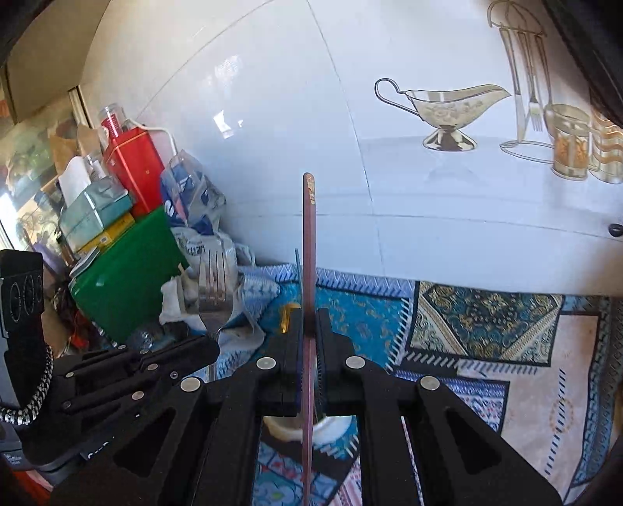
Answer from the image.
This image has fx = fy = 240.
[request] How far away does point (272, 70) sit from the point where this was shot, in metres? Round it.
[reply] 0.21 m.
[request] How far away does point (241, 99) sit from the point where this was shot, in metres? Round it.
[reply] 0.26 m.
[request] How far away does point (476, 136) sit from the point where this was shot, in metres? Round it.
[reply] 0.16 m.
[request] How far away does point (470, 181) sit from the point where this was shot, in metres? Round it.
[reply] 0.19 m.
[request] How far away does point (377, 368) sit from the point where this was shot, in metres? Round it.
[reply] 0.07 m.
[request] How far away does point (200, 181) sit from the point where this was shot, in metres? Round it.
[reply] 0.32 m.
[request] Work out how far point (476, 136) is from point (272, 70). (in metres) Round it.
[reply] 0.23 m.
